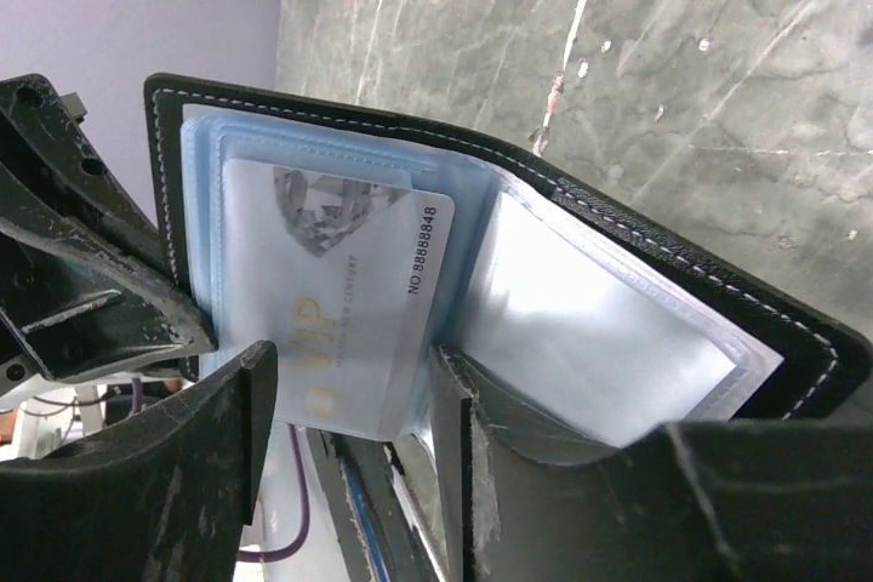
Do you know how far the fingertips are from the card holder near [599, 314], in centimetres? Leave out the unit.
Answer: 6.7
